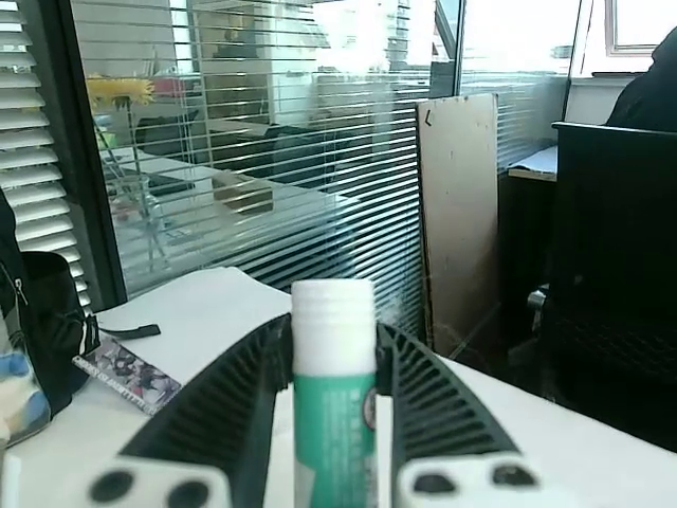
**From where this photo was taken, how far away is point (234, 187), in centimetres? Leave out the unit.**
86.5

**Depth of the glue stick at pixel (332, 365) from the viewer, in centimetres? Leave out the unit.**
11.9

**What's the camera depth reading for point (181, 23), in centimetres? Leave out the unit.**
72.0

**Estimate the true distance between the glue stick at pixel (332, 365) and point (309, 254). (in centimetres) Leave out the unit.**
93.7

**Please compare point (198, 295) and point (500, 432) and say which is nearer to the camera.**
point (500, 432)

**Q: distance between point (143, 439) and point (500, 432), in centimetres? Leave out the unit.**
6.3

